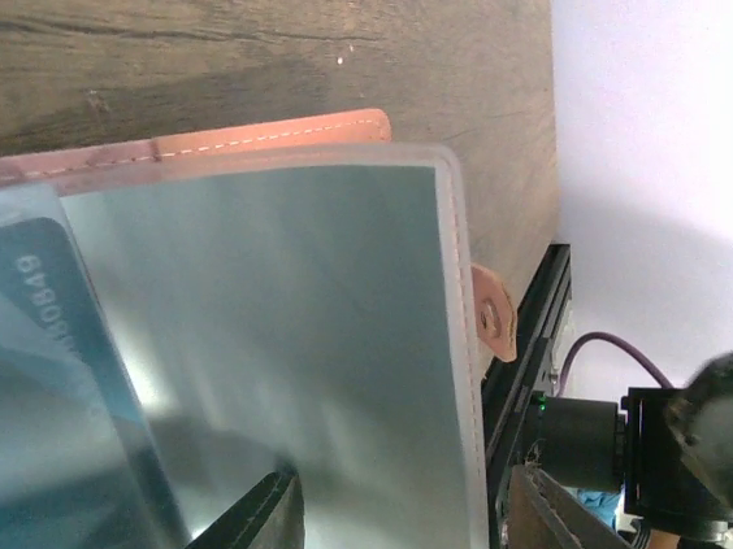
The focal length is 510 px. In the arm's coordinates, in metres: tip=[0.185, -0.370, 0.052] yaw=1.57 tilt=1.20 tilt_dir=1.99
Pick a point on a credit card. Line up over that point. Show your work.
Credit card: at (60, 391)
Going straight down, the gripper lands at: (406, 501)
Gap right in the image ≈ -0.044 m
Gap up in the image ≈ 0.027 m
Image right, in the arm's axes = (cos(yaw), sin(yaw)) = (cos(1.57), sin(1.57)) = (0.001, 1.000)
Image up, in the arm's axes = (-sin(yaw), cos(yaw)) = (-1.000, 0.001)
Move = gap right × image right + gap up × image up = -0.044 × (0.001, 1.000) + 0.027 × (-1.000, 0.001) = (-0.027, -0.044) m
Target = tip + move = (0.185, -0.370) + (-0.027, -0.044) = (0.158, -0.414) m
Distance to move = √((-0.027)² + (-0.044)²) = 0.052 m
Lined up to begin with (within 0.02 m)? 0.052 ≥ 0.02, so no
